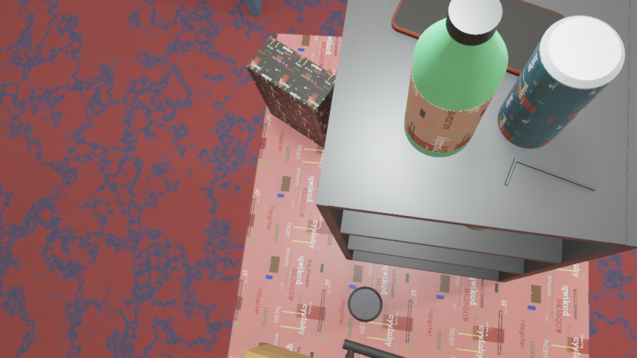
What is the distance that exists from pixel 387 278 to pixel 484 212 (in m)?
0.49

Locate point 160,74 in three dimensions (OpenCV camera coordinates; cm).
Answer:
(-60.3, -39.7, 197.8)

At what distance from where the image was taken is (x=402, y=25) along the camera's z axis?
1.624 ft

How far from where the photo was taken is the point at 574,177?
1.474 ft

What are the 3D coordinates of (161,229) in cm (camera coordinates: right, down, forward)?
(-55.3, 17.6, 182.2)

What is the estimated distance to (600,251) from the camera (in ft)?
1.58

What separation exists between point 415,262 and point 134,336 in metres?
1.20

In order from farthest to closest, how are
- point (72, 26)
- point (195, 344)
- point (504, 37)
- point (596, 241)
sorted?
point (72, 26), point (195, 344), point (504, 37), point (596, 241)

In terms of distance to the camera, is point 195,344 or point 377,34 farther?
point 195,344

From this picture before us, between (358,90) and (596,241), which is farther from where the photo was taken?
(358,90)

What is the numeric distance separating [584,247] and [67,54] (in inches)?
80.90

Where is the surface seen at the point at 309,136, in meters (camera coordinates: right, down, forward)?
(-0.017, -0.080, 0.981)

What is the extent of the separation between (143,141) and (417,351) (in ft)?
4.54

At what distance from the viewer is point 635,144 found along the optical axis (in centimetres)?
45.0

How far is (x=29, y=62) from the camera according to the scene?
2.06 m

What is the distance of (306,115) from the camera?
856mm

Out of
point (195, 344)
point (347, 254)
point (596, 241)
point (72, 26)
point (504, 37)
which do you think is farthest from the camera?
point (72, 26)

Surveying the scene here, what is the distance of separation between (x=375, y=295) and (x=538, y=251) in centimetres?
27.1

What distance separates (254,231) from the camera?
0.97 meters

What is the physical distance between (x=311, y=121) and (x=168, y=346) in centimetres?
117.1

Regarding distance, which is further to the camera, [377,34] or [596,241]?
[377,34]

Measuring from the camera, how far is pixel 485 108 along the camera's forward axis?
1.254ft

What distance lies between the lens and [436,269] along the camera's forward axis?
0.90m
